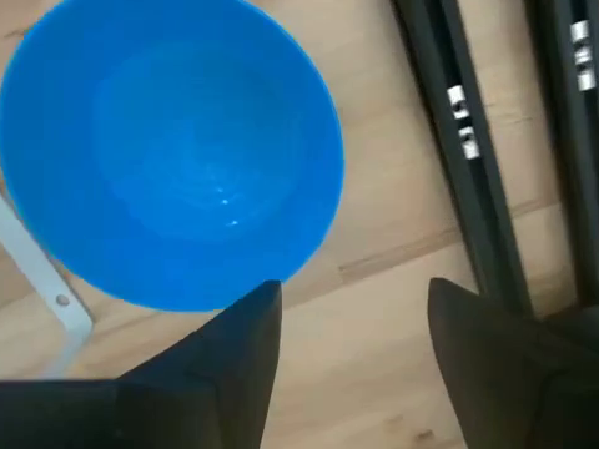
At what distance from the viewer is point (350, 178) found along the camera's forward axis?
0.202 m

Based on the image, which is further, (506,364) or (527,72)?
(527,72)

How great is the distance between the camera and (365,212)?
208 millimetres

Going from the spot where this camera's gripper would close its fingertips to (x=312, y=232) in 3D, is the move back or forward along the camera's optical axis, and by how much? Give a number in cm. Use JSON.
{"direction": "forward", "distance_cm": 6.0}

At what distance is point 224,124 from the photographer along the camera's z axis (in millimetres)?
189

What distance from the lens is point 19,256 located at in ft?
0.682

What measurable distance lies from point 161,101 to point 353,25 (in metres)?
0.092

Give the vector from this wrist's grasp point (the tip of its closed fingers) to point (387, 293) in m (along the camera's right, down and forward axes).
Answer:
(0.033, 0.019, 0.115)

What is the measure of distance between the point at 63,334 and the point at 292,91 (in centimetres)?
18.0

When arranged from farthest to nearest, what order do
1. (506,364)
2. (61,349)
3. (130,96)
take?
(61,349)
(130,96)
(506,364)

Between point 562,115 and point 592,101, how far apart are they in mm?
13

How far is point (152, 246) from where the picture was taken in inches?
7.56

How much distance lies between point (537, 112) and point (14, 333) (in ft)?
0.961

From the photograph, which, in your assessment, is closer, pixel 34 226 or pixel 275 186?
pixel 34 226

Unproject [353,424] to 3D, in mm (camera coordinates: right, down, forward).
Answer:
(35, 129, 256)

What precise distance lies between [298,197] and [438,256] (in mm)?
87

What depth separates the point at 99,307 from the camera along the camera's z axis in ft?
0.721

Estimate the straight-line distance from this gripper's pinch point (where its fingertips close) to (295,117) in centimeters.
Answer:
10.4

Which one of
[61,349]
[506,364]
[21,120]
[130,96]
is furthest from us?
[61,349]

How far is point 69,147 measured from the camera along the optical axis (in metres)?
0.171

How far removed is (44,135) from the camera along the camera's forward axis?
159 mm

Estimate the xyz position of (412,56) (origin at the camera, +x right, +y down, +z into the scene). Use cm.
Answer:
(5.0, -7.4, 17.5)

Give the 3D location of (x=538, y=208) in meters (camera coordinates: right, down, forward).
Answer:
(0.125, -0.008, 0.204)

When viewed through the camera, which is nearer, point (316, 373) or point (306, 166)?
point (306, 166)

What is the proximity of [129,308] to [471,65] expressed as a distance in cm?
20.6

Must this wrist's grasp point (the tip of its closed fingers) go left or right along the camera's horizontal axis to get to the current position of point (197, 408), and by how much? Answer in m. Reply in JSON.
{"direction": "left", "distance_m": 0.029}

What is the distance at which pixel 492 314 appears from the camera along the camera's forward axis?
0.260ft
